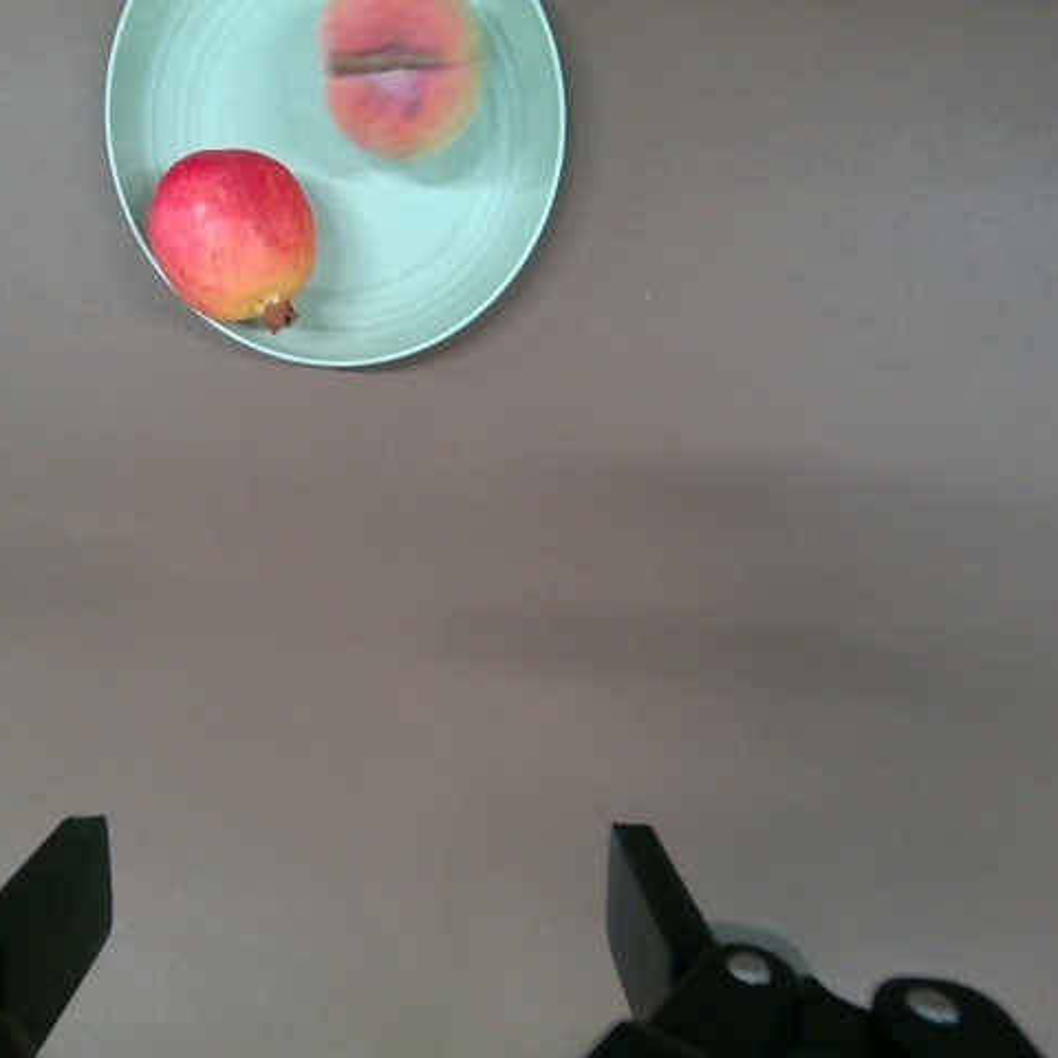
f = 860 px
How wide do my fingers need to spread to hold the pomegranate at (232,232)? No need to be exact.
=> 78 mm
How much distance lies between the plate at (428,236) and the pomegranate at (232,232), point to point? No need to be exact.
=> 112 mm
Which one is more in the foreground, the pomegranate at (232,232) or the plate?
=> the pomegranate
